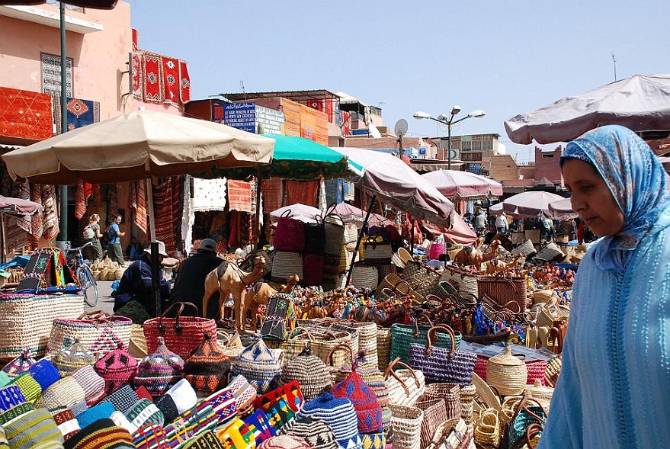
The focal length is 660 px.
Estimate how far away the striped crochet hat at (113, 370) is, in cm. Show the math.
Edge pixels: (100, 376), (136, 359)
True span ≈ 24.1 cm
Span in pixels = √((136 - 100)² + (376 - 359)²) = 40 px
Depth = focal length × true span / span in pixels = 660 × 24.1 / 40 = 397.7 cm
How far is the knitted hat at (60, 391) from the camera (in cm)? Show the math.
Edge pixels: (35, 404), (83, 390)
True span ≈ 26.7 cm
Span in pixels = √((83 - 35)² + (404 - 390)²) = 50 px
Depth = focal length × true span / span in pixels = 660 × 26.7 / 50 = 352.4 cm
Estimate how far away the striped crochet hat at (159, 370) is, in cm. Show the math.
Edge pixels: (164, 343), (134, 385)
True span ≈ 30.5 cm
Span in pixels = √((164 - 134)² + (385 - 343)²) = 52 px
Depth = focal length × true span / span in pixels = 660 × 30.5 / 52 = 387.1 cm
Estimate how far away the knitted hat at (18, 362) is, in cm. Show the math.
Edge pixels: (6, 375), (31, 356)
True span ≈ 18.4 cm
Span in pixels = √((31 - 6)² + (375 - 356)²) = 31 px
Depth = focal length × true span / span in pixels = 660 × 18.4 / 31 = 391.7 cm
